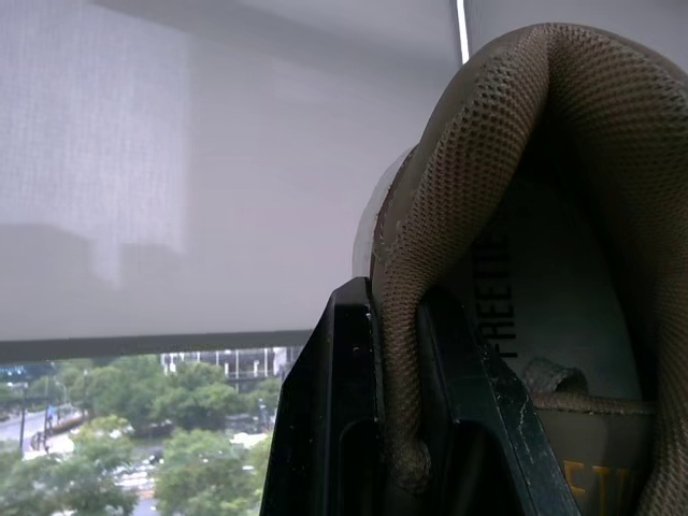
Verify: point x=458, y=85 has smaller depth from the camera than point x=217, y=287. Return a boolean.

True

How far away does point x=432, y=280 sit from the point where this was shot? Reply in plain English.

From the look of it, point x=432, y=280 is 77 millimetres from the camera.

Of point x=420, y=180 and point x=171, y=472, which one is farther from the camera? Reply in plain English.

In this photo, of point x=171, y=472 and point x=420, y=180, the more distant one is point x=171, y=472.

Depth estimate for point x=388, y=409, please. Reply in plain English.

In camera coordinates, point x=388, y=409 has a depth of 72 millimetres.

Now find how far point x=171, y=472 is from point x=458, y=85. Reply in plain English.

The Euclidean distance from point x=458, y=85 to point x=171, y=472 measures 802 millimetres.

